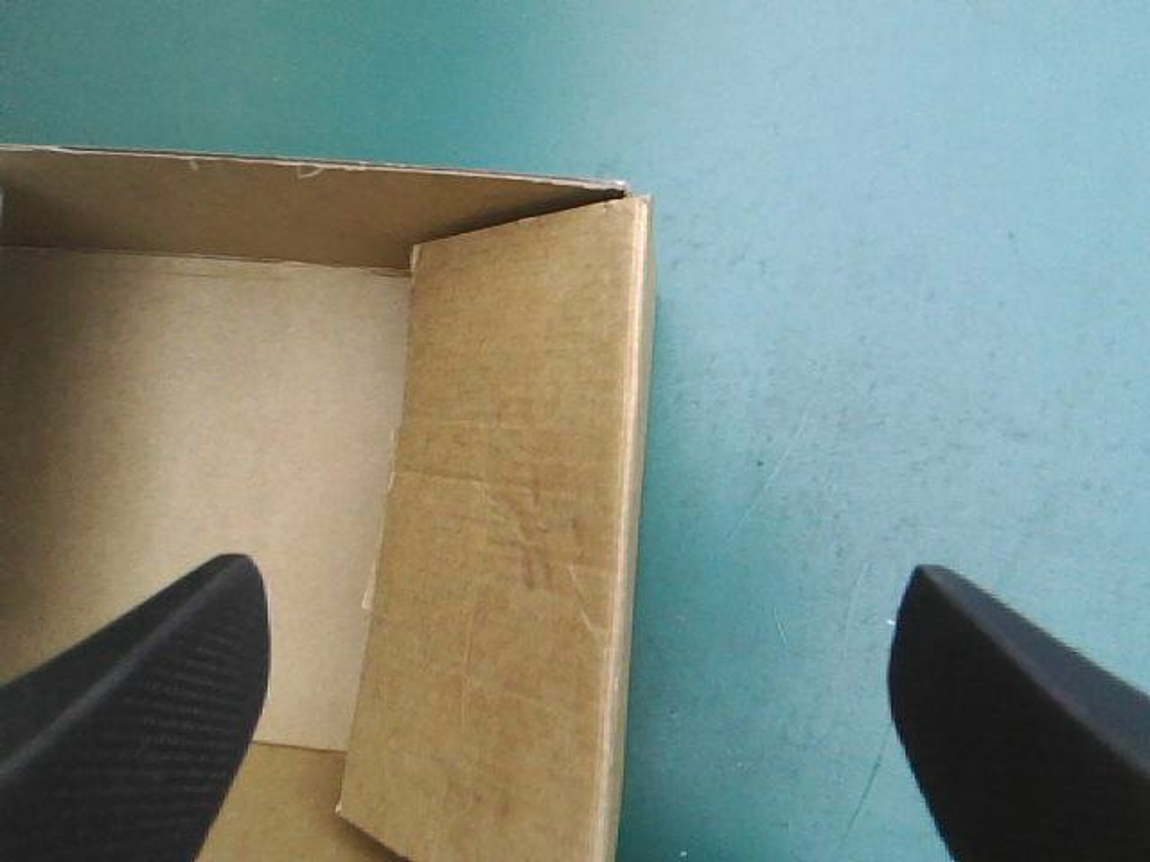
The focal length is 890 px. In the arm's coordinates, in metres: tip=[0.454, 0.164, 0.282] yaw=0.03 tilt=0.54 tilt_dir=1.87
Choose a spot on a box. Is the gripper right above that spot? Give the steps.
Box: at (356, 376)
Going straight down, the gripper lands at: (632, 585)
Offset right in the image ≈ -0.112 m
Offset up in the image ≈ 0.067 m
Image right, in the arm's axes = (cos(yaw), sin(yaw)) = (cos(0.03), sin(0.03)) = (1.000, 0.030)
Image up, in the arm's axes = (-sin(yaw), cos(yaw)) = (-0.030, 1.000)
Move = offset right × image right + offset up × image up = -0.112 × (1.000, 0.030) + 0.067 × (-0.030, 1.000) = (-0.114, 0.064) m
Target = tip + move = (0.454, 0.164) + (-0.114, 0.064) = (0.340, 0.228) m
Distance to move = √((-0.114)² + 0.064²) = 0.131 m
Lined up (within 0.02 m)? 0.131 ≥ 0.02, so no
